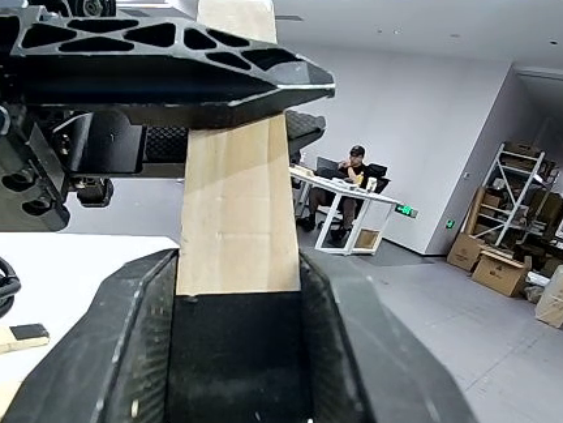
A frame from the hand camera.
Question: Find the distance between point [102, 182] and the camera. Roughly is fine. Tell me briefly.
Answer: Roughly 0.15 metres from the viewpoint.

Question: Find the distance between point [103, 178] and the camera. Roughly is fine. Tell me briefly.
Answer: Roughly 0.15 metres from the viewpoint.

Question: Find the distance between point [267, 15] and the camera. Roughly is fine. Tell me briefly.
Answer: Roughly 0.12 metres from the viewpoint.

